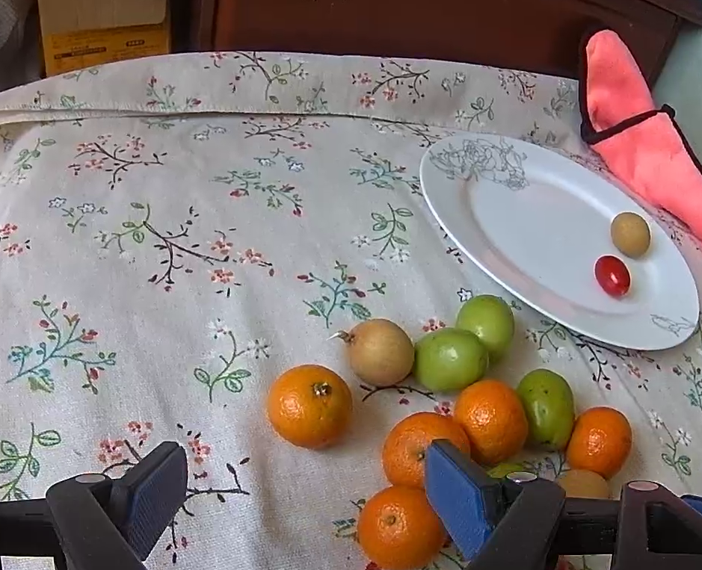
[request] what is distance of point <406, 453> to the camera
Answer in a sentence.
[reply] Its depth is about 18.8 cm.
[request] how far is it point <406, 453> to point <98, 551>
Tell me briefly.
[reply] Best guess: 13.2 cm.
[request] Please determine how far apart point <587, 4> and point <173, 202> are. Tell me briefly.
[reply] About 39.5 cm apart.
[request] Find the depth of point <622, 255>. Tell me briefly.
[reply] 34.7 cm, roughly.
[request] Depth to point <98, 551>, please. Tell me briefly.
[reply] Estimated at 6.9 cm.
